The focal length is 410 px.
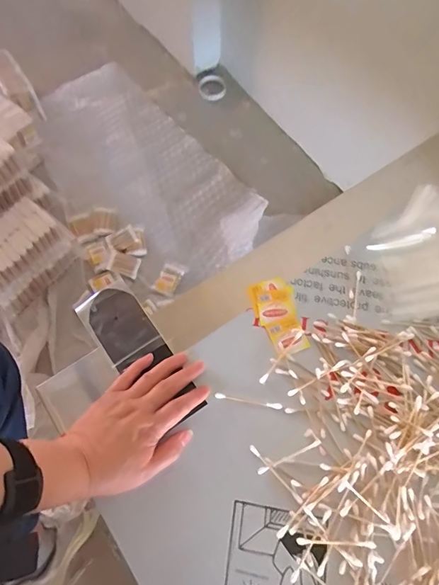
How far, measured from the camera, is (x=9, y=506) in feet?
0.994

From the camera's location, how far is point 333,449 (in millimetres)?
423

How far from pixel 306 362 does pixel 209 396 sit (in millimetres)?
115

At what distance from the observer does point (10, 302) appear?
0.902 meters

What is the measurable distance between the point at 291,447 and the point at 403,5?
99.5 centimetres

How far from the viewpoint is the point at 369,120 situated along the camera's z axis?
1.094m

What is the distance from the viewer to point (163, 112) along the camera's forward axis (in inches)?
47.14

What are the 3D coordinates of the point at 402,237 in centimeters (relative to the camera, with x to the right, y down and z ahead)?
(22.7, -6.8, 50.9)

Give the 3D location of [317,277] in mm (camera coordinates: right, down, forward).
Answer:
(121, -19, 505)

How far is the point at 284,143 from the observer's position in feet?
3.755

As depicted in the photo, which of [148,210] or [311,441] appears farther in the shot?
[148,210]

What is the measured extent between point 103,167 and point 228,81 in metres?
0.492

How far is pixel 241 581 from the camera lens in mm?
383

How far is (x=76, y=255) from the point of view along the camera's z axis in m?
0.988

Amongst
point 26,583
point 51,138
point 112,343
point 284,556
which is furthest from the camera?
point 51,138

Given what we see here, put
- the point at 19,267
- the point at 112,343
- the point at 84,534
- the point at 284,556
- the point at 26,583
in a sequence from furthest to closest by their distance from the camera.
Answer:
the point at 19,267 → the point at 84,534 → the point at 26,583 → the point at 112,343 → the point at 284,556

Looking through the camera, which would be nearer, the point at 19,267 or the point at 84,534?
the point at 84,534

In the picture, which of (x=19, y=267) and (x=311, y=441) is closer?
(x=311, y=441)

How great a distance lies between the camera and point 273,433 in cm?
42.9

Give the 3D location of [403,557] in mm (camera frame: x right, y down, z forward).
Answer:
(172, 248, 384)

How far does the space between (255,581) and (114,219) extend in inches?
34.35

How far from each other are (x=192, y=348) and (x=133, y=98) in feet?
3.415

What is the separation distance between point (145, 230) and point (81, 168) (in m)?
0.212
